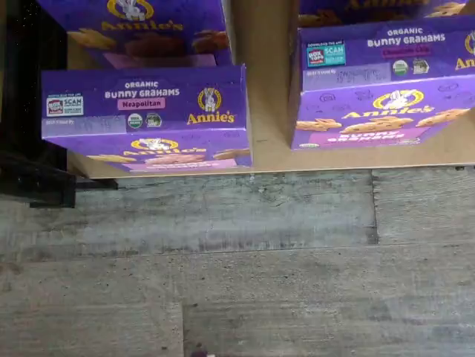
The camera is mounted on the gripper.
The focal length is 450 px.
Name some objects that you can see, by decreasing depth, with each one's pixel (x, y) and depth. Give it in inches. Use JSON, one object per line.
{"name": "brown cardboard tray", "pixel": [261, 27], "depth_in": 20.0}
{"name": "black metal shelf", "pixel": [33, 169], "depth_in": 17.0}
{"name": "purple cracker box", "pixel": [121, 34], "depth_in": 14.9}
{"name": "purple cracker box", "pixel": [158, 120], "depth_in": 11.7}
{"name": "purple cracker box", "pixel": [402, 82], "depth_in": 11.5}

